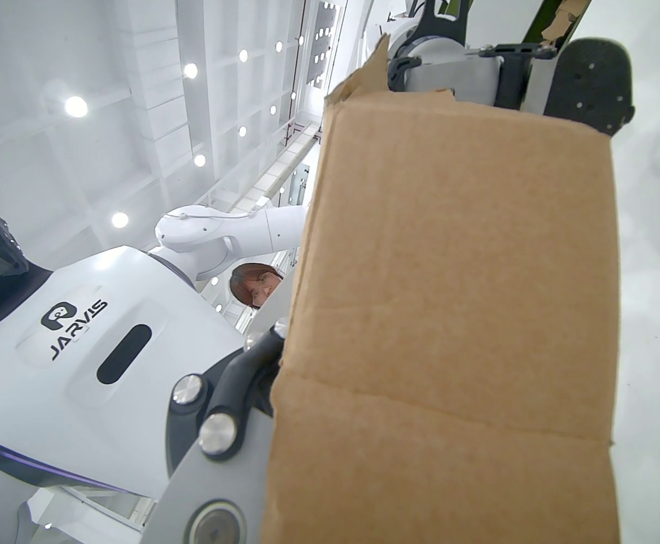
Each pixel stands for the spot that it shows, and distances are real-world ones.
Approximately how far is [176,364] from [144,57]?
475.3cm

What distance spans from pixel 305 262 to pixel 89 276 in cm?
37.6

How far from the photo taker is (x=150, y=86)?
3.35m

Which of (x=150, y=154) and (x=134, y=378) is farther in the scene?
(x=150, y=154)

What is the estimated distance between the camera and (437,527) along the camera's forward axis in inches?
1.83

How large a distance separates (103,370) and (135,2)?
4.77 metres

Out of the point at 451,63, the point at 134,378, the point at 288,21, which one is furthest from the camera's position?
the point at 288,21

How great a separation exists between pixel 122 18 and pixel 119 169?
1963 millimetres

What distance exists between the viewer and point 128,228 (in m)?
3.81

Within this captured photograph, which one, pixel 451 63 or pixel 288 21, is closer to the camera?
pixel 451 63

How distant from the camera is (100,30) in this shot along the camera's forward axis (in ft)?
8.85

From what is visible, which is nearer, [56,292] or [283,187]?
[56,292]

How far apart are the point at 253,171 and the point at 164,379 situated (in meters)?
6.17

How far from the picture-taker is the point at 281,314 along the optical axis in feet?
0.31

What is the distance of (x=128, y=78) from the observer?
10.621ft

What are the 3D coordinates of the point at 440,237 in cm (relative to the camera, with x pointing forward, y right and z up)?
(6.4, 2.7, 0.9)

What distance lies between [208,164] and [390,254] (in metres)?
5.54

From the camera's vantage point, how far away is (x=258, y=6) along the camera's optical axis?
4034 mm

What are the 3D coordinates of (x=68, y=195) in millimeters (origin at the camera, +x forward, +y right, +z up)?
(2991, -3310, 951)

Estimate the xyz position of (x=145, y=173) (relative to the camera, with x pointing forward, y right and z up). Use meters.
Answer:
(3.914, -2.970, 1.575)

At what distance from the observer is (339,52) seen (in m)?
5.41

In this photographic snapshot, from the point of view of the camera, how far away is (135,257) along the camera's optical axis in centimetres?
35.9

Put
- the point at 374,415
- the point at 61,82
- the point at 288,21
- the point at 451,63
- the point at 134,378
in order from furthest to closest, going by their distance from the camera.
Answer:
1. the point at 288,21
2. the point at 61,82
3. the point at 134,378
4. the point at 451,63
5. the point at 374,415
